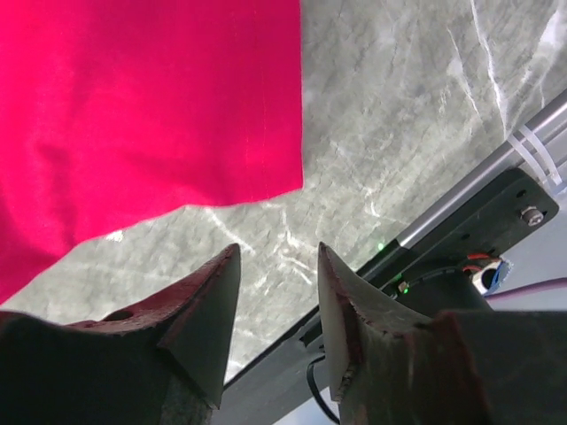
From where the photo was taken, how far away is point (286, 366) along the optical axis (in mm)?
313

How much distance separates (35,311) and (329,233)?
0.16 metres

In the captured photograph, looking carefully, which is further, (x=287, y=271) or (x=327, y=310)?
(x=287, y=271)

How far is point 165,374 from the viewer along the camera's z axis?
2.55 inches

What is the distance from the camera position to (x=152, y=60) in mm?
113

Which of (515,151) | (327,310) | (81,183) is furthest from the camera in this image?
(515,151)

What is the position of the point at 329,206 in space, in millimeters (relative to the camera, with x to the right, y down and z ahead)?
(20, -2, 184)

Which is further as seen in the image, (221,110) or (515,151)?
(515,151)

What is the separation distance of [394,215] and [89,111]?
0.525ft

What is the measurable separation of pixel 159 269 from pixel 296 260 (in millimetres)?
77

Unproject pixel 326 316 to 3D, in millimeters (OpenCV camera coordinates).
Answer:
(12, 36, 118)

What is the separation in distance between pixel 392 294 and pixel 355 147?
0.12 m

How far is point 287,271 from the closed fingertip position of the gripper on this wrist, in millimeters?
68

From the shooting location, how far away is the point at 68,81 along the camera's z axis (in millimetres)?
111

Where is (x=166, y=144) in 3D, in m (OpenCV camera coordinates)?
(-0.048, -0.026, 0.134)

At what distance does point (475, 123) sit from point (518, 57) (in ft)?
0.11

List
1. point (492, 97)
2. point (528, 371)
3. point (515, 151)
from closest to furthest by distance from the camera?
point (528, 371)
point (492, 97)
point (515, 151)

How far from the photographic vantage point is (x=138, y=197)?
145 mm

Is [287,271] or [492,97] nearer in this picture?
[492,97]

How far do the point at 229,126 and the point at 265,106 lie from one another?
0.052 ft

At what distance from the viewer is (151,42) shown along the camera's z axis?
0.359 feet

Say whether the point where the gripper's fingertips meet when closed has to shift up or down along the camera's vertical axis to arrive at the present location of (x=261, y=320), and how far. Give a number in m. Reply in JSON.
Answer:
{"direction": "down", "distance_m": 0.060}

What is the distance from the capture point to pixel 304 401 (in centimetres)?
39.6

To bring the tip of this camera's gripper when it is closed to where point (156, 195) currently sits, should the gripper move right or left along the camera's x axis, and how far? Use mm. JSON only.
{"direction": "left", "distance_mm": 51}

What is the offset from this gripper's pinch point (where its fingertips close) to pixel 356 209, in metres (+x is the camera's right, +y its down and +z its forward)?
(0.041, -0.019, 0.042)

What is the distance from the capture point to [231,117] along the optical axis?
0.13m

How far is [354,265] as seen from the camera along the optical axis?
9.03 inches
